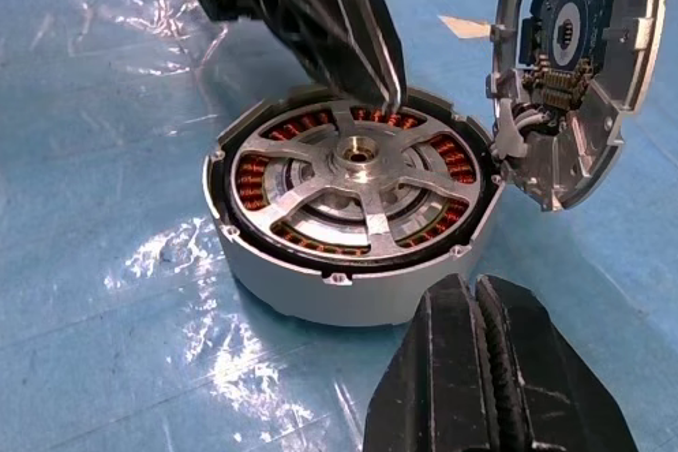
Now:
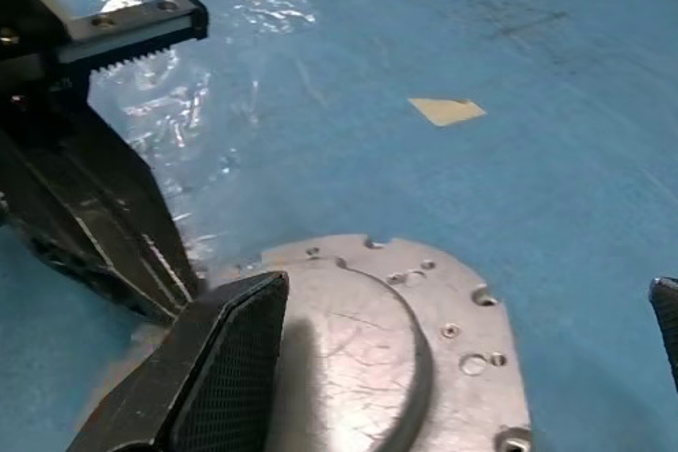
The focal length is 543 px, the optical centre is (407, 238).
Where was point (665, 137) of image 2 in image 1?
hidden
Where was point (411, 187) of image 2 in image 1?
[436, 77]
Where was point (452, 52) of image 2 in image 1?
out of view
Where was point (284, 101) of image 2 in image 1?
hidden
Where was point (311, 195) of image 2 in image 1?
hidden
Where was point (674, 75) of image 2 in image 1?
hidden
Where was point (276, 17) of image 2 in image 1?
out of view
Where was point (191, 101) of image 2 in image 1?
out of view
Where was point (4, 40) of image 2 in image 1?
out of view
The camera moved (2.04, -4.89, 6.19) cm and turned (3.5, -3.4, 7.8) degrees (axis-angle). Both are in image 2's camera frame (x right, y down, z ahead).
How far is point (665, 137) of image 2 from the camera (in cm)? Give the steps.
Match in image 1: hidden, so can't triangulate
Estimated depth ≈ 24.5 cm
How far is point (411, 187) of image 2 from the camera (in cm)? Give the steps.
Match in image 1: (436, 77)
Lens distortion: small
Corrected for the turn = (436, 77) rotated by (-3.5, 3.4, -7.8) degrees = (448, 107)
Disparity in y = 107 - 187 = -80 px
Pixels from centre = 107 - 238 = -131 px
Depth = (focal length * move down - pixels from centre * move ahead) / disparity = (543 * (-4.89) - (-131) * 6.19) / (-80) = (-2655.27 - (-810.89)) / (-80) = -1844.38 / (-80) = 23.1 cm
